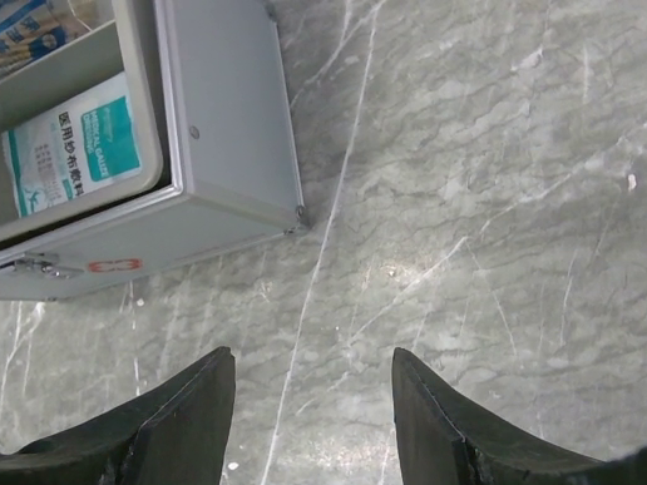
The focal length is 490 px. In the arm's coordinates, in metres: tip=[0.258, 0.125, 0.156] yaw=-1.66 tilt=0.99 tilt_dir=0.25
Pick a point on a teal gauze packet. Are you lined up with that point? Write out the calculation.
Teal gauze packet: pixel (75, 149)
Where the gripper would land, going straight down: (440, 339)
Offset right in the picture ≈ -0.165 m
Offset up in the picture ≈ 0.103 m
Picture right, in the arm's axes = (cos(yaw), sin(yaw)) = (cos(-1.66), sin(-1.66)) = (-0.089, -0.996)
Picture up, in the arm's axes = (-sin(yaw), cos(yaw)) = (0.996, -0.089)
Move = offset right × picture right + offset up × picture up = -0.165 × (-0.089, -0.996) + 0.103 × (0.996, -0.089) = (0.117, 0.155) m
New position = tip + move = (0.258, 0.125) + (0.117, 0.155) = (0.375, 0.280) m
Length of the move = √(0.117² + 0.155²) = 0.194 m
Lined up (within 0.02 m)? 0.194 ≥ 0.02, so no
